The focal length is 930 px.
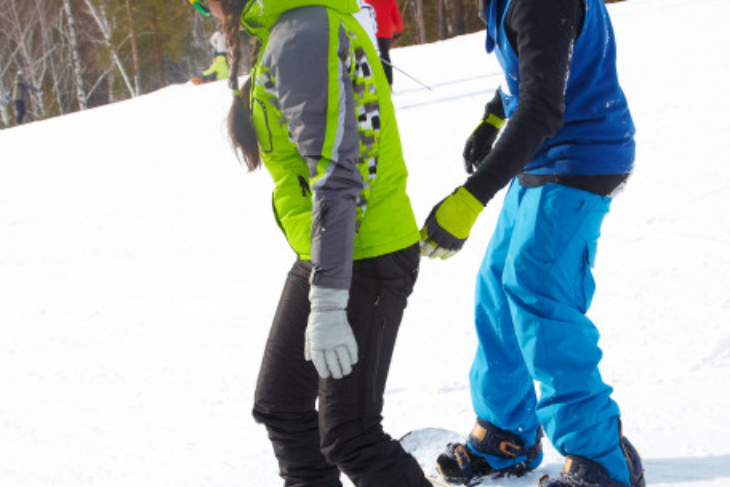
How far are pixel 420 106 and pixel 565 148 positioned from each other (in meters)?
7.51

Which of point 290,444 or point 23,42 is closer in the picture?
point 290,444

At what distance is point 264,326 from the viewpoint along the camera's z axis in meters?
4.84

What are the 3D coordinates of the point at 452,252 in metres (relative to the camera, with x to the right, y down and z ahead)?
(0.20, 0.02, 2.14)

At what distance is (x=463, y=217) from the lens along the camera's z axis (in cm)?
210

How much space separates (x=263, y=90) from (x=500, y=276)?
1.04 m

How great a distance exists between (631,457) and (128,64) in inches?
1436

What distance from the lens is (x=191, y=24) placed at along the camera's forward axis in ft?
119

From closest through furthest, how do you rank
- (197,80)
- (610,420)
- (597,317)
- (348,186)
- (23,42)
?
(348,186), (610,420), (597,317), (197,80), (23,42)

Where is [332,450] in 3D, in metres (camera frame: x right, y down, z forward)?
(-0.07, 0.47, 2.12)

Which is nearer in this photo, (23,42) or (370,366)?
(370,366)

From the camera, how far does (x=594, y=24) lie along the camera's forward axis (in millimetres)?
2527

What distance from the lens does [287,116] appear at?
6.52 feet

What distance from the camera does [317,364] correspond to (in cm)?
201

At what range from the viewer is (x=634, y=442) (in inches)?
124

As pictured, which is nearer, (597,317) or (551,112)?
(551,112)

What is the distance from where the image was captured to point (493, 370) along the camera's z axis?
290cm

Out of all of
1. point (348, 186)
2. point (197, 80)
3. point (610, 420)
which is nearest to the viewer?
point (348, 186)

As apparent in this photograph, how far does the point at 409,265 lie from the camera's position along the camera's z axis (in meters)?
2.16

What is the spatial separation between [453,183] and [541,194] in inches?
164

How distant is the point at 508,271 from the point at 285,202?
0.76 m

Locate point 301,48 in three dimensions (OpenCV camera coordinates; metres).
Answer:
(-0.13, -0.40, 1.96)

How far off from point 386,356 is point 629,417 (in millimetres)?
1524
